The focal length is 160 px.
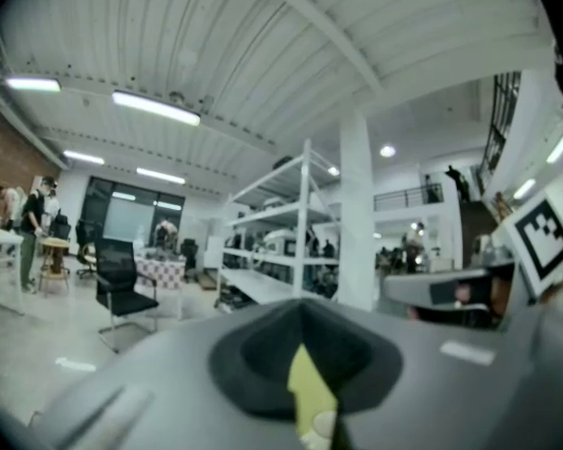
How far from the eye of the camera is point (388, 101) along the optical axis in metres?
1.19

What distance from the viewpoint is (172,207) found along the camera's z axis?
4.13 meters

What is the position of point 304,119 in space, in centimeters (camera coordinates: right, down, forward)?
(29.7, -149.4, 198.5)

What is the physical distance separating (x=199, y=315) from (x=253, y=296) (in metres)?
1.23

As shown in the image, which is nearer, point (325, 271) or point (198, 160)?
point (198, 160)

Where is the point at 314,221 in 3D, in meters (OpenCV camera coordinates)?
(0.356, -0.039, 1.679)

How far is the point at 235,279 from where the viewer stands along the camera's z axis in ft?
6.75

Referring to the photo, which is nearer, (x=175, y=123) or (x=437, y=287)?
(x=437, y=287)

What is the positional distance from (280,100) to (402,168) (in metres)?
6.96

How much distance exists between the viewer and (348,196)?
1.32 m

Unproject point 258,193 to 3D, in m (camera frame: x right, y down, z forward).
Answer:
(-0.331, -0.447, 2.264)

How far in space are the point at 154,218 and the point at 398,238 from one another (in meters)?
8.78

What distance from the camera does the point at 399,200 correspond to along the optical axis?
5813mm

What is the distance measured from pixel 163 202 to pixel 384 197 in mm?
8262

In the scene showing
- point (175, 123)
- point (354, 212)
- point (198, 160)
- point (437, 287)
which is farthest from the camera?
point (198, 160)

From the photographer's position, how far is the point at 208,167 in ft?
12.10

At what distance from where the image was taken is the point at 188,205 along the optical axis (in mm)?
4433

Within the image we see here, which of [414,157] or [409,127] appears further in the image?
[414,157]

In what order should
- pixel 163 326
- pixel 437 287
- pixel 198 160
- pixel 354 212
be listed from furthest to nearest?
pixel 198 160 → pixel 163 326 → pixel 354 212 → pixel 437 287

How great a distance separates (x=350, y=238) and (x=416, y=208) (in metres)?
6.35

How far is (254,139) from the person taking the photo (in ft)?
7.99

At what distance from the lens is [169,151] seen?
2.97m

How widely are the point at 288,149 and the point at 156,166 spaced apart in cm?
335.7
